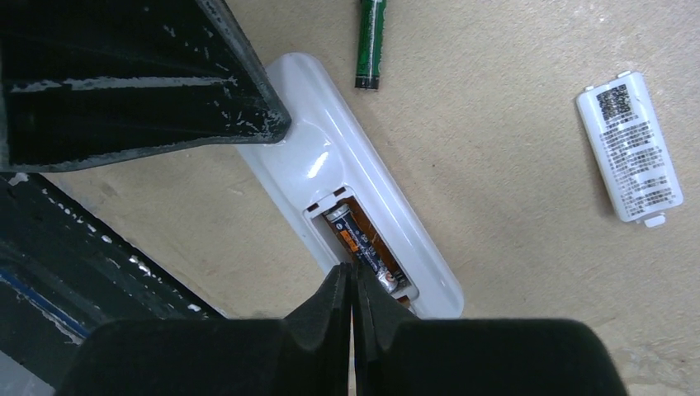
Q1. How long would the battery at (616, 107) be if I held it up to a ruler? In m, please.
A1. I make the battery at (616, 107) about 0.060 meters.

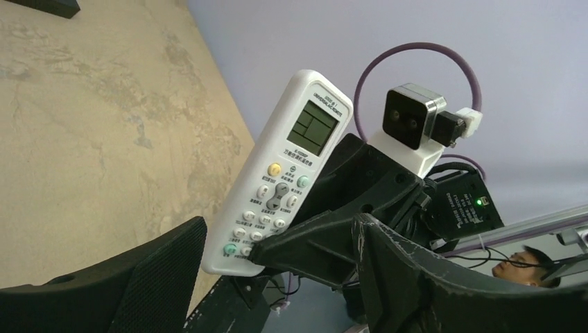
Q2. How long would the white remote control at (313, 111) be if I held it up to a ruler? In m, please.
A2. I make the white remote control at (313, 111) about 0.127 meters.

